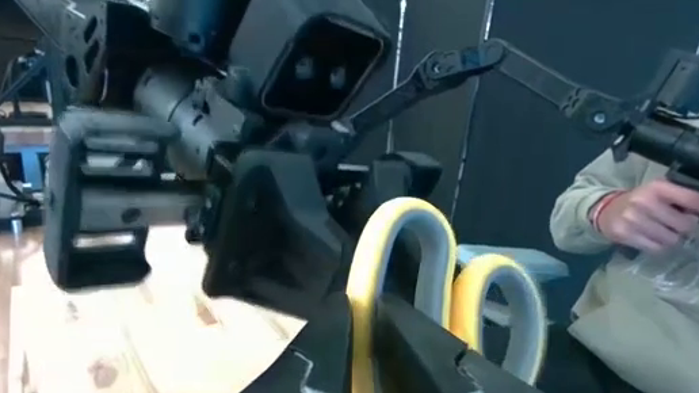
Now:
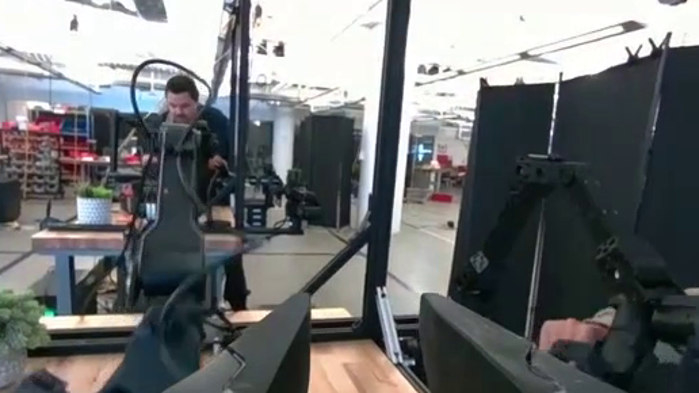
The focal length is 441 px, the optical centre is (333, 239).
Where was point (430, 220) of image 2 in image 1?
hidden
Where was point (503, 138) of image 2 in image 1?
hidden
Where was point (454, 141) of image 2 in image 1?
hidden
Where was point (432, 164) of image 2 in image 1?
hidden
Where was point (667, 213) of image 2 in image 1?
[498, 102]
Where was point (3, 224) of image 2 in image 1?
out of view
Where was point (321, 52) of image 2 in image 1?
out of view
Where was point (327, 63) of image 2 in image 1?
out of view
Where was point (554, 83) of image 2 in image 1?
out of view
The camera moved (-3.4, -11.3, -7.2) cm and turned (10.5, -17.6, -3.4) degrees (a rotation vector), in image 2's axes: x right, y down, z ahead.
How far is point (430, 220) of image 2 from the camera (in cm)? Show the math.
In image 1: hidden, so can't triangulate
Depth by eye: about 508.1 cm
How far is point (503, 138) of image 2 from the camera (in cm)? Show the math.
In image 1: hidden, so can't triangulate
Depth by eye: about 289.3 cm
